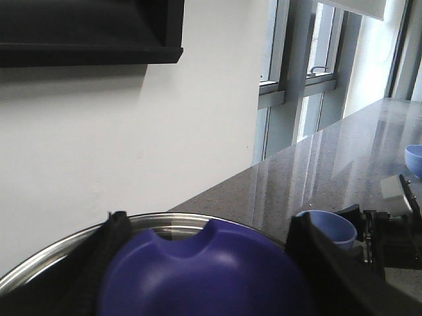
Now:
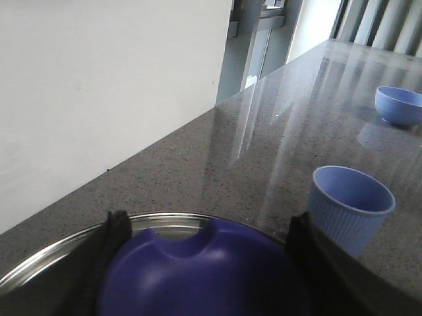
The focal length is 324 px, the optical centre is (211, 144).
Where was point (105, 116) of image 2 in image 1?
[157, 175]
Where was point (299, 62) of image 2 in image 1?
[340, 125]
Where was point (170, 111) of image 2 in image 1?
[209, 171]
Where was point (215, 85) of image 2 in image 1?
[250, 149]
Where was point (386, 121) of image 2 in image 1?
[417, 177]
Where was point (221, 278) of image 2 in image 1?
moved
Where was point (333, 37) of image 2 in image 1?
[388, 96]
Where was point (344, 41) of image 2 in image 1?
[400, 100]
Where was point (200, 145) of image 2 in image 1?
[232, 198]
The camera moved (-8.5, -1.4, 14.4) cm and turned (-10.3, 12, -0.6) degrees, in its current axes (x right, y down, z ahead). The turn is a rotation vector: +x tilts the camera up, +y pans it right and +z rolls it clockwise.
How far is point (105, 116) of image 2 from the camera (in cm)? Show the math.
Match in image 1: (157, 175)
Lens distortion: small
Corrected for the turn = (157, 175) rotated by (10.3, -12, 0.6) degrees = (83, 116)
Shift in x = 83 − 105 = -22 px
Pixels from centre = 83 − 211 = -128 px
Depth = (focal length × move right − pixels from centre × move ahead) / shift = (324 × (-8.5) − (-128) × 14.4) / (-22) = (-2754 − (-1843.2)) / (-22) = -910.8 / (-22) = 41.4 cm
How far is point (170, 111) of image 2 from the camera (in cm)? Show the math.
Match in image 1: (209, 171)
Lens distortion: small
Corrected for the turn = (209, 171) rotated by (10.3, -12, 0.6) degrees = (140, 112)
Shift in x = 140 − 170 = -30 px
Pixels from centre = 140 − 211 = -71 px
Depth = (focal length × move right − pixels from centre × move ahead) / shift = (324 × (-8.5) − (-71) × 14.4) / (-30) = (-2754 − (-1022.4)) / (-30) = -1731.6 / (-30) = 57.7 cm
